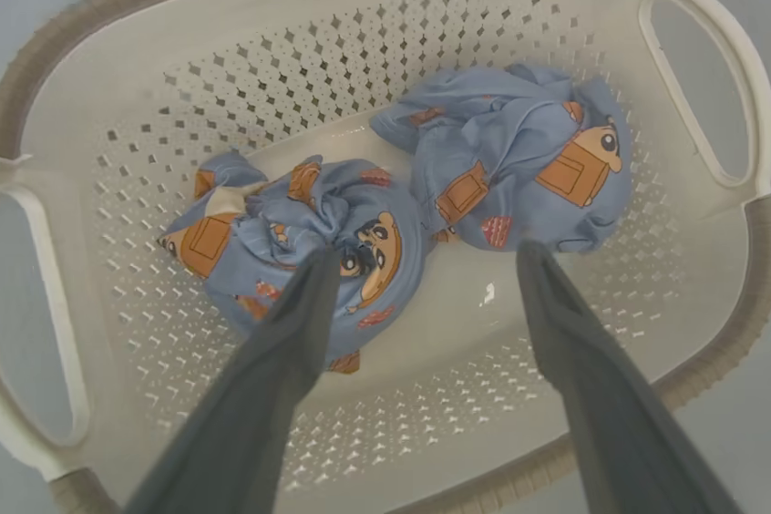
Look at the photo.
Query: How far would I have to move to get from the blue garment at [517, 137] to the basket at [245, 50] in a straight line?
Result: about 15 centimeters
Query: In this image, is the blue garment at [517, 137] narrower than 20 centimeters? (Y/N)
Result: Y
